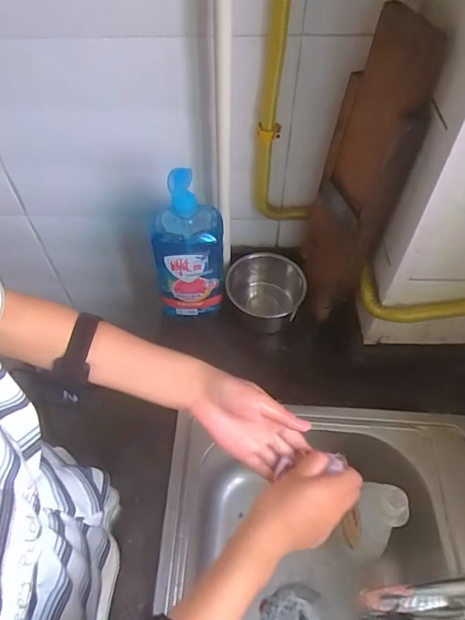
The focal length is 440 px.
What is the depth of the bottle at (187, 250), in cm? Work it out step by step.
Edges: (187, 168), (187, 316)
Real size ≈ 22.6 cm
Size in the image = 316 - 168 = 148 px
Distance from the camera = focal length × real size / size in the image = 440 × 22.6 / 148 = 67.2 cm
